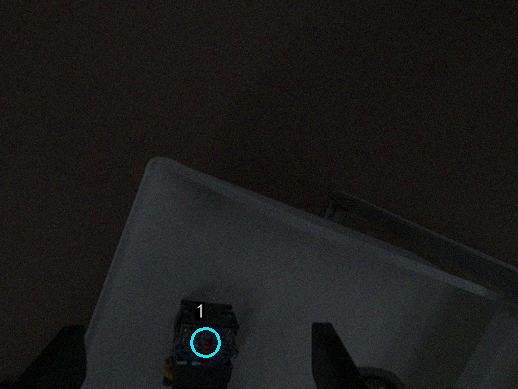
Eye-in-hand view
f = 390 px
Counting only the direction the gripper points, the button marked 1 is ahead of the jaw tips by 4.9 cm.
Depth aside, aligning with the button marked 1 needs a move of 0.1 cm to the right and 3.2 cm down.
